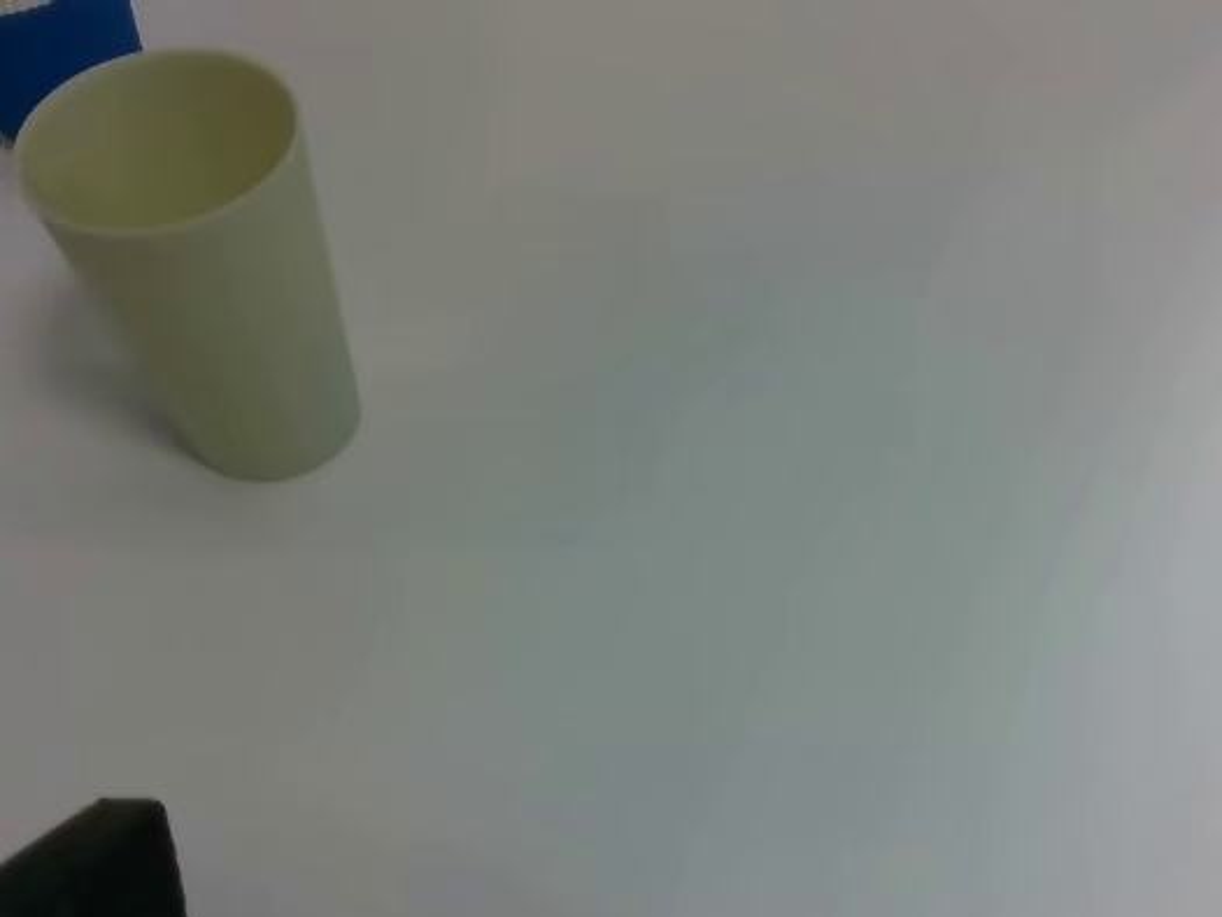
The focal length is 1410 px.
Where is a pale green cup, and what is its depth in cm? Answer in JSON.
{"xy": [199, 266], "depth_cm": 36.4}
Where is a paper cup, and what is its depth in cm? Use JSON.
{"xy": [238, 315], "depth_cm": 38.8}
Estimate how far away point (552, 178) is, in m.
0.557
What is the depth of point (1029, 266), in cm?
53.9
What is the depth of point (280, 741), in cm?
39.9
